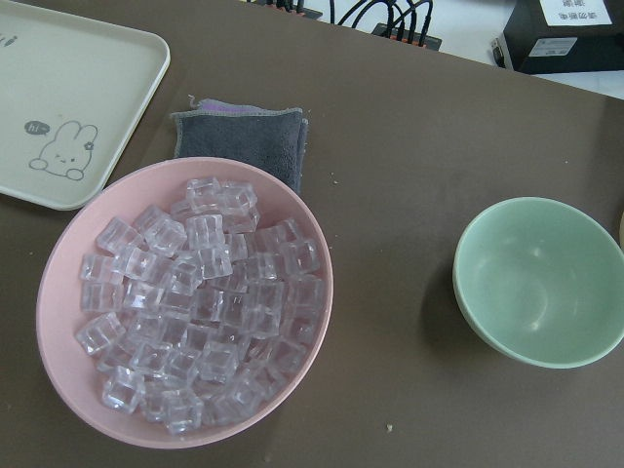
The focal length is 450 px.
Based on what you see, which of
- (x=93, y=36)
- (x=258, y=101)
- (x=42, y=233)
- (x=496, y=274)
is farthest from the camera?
(x=93, y=36)

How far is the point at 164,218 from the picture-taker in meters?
0.353

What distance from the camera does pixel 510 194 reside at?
16.96 inches

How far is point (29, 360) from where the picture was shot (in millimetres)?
380

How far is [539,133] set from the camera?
1.495 feet

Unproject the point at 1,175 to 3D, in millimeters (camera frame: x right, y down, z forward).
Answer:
(-310, -57, 446)

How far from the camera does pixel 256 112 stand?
460 millimetres

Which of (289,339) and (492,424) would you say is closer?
(289,339)

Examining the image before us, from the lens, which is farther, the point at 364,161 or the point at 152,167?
the point at 364,161

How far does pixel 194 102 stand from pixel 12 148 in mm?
190

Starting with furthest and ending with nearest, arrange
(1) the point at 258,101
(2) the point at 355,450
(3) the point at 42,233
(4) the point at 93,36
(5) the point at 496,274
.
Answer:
(4) the point at 93,36
(1) the point at 258,101
(3) the point at 42,233
(5) the point at 496,274
(2) the point at 355,450

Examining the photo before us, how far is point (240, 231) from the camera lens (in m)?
0.356

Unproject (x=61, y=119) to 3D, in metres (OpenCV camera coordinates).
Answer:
(-0.263, -0.118, 0.470)

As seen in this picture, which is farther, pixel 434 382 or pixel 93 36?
pixel 93 36

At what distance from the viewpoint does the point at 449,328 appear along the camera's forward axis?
385 mm

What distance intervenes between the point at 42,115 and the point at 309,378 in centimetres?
38.6

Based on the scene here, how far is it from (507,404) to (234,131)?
1.139 feet

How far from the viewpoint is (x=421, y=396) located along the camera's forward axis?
0.365 metres

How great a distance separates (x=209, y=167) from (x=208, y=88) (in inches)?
7.03

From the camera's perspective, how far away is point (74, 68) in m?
0.495

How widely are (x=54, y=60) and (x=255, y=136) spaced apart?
0.255 meters

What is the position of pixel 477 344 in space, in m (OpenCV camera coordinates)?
(0.138, 0.094, 0.379)

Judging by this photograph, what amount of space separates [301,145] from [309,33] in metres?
0.152
